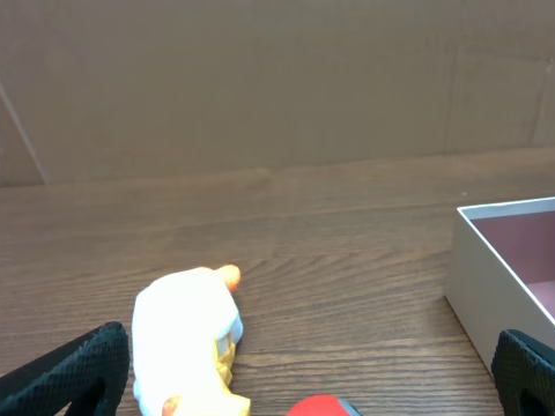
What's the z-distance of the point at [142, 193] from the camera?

Around 590 mm.

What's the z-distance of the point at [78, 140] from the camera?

Around 612 mm.

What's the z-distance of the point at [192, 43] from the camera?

Around 531 mm.

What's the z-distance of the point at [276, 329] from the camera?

Around 321 mm.

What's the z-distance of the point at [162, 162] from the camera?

Around 624 mm.

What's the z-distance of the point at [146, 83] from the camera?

Around 562 mm.

